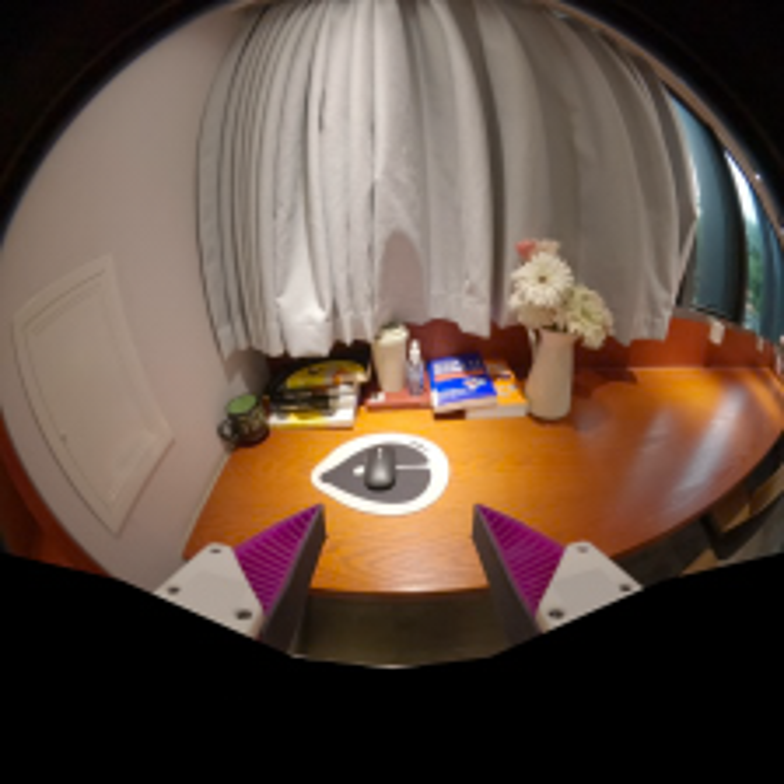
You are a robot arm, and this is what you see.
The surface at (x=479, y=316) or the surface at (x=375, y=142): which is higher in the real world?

The surface at (x=375, y=142)

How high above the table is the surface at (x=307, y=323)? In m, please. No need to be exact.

About 0.26 metres

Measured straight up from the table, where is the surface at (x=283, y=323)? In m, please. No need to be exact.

About 0.26 metres

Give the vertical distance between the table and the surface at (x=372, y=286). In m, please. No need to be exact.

About 0.30 metres

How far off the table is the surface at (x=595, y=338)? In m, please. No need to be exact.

About 0.23 metres

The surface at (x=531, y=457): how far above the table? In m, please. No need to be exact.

About 0.00 metres

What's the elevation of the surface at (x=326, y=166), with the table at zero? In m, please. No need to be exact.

About 0.56 metres

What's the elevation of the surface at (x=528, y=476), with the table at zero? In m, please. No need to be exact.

About 0.00 metres

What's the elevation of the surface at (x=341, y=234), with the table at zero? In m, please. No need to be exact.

About 0.42 metres

